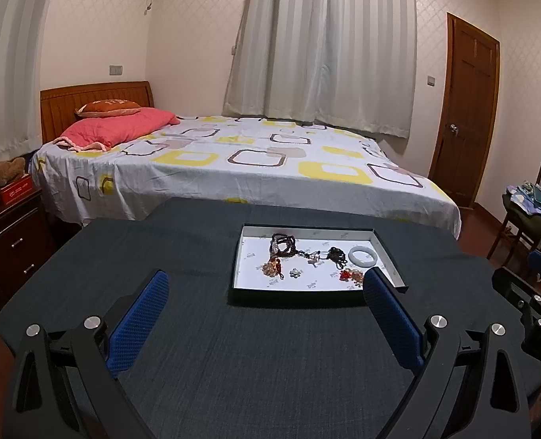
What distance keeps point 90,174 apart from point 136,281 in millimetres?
731

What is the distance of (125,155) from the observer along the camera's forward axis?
0.903 meters

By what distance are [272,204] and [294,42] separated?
1.645 metres

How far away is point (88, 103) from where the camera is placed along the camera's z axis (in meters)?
1.217

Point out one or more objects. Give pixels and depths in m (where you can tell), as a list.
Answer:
- black cord necklace (336, 255)
- nightstand (9, 233)
- small flower charm (295, 273): 0.476 m
- pale bangle (362, 256)
- white floor (251, 265): 0.490 m
- bed (251, 162): 0.904 m

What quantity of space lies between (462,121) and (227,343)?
2.704 meters

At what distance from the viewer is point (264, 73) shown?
181.6 cm

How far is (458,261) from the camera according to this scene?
0.520m

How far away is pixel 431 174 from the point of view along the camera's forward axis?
2067mm

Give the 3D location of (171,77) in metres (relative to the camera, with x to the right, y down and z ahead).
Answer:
(-0.947, -1.349, 1.910)

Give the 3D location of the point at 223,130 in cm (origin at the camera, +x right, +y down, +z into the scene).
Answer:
(-30.3, -56.4, 146.4)

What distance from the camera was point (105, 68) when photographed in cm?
132.7

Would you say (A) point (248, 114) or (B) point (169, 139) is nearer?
(B) point (169, 139)

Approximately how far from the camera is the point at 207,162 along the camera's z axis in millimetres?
863

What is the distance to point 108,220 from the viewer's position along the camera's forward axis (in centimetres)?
57.2

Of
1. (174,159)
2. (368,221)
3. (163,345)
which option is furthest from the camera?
(174,159)

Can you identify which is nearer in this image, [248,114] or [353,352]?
[353,352]

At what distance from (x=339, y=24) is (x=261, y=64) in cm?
77.3
